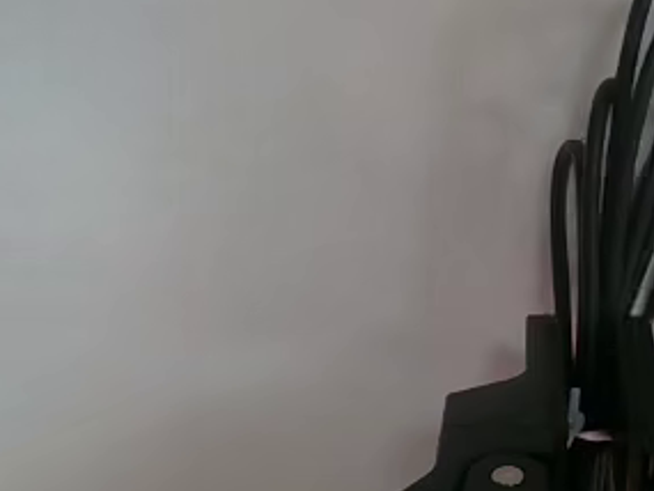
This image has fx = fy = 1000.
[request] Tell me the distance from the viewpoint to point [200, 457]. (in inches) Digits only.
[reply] 6.9
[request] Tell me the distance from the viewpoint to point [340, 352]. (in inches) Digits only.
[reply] 7.0
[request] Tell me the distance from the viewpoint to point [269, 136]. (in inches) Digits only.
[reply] 7.1
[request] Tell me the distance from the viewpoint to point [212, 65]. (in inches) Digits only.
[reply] 7.1
